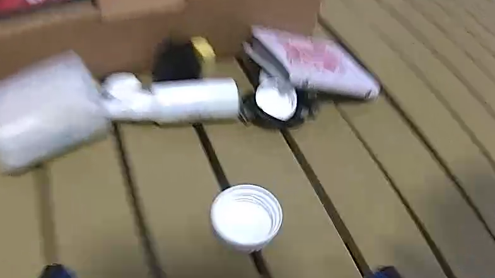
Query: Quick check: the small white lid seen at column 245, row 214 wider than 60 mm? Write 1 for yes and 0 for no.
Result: 0
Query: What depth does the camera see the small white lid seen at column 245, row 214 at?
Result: 0.22 m.
